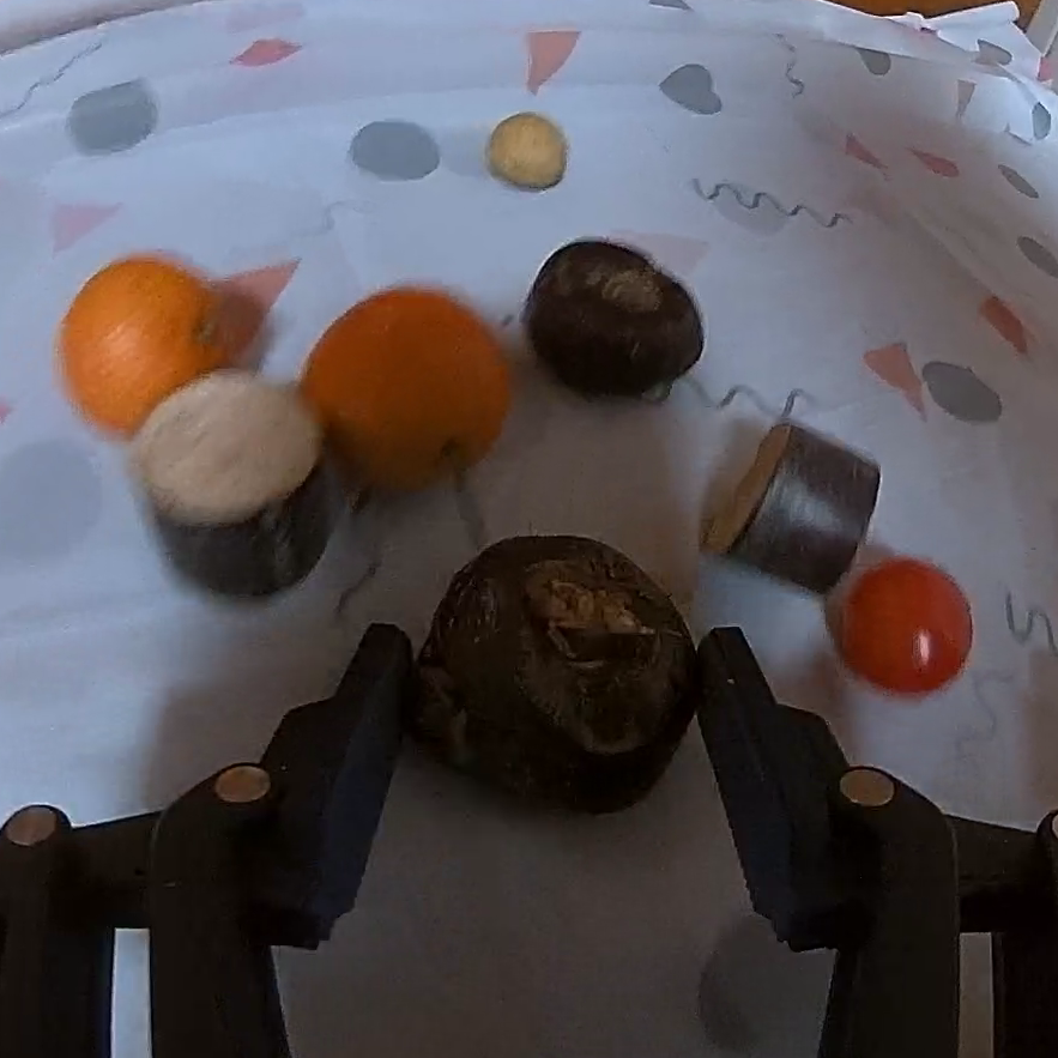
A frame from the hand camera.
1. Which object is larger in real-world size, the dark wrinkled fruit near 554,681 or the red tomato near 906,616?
dark wrinkled fruit
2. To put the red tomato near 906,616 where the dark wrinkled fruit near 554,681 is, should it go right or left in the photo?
left
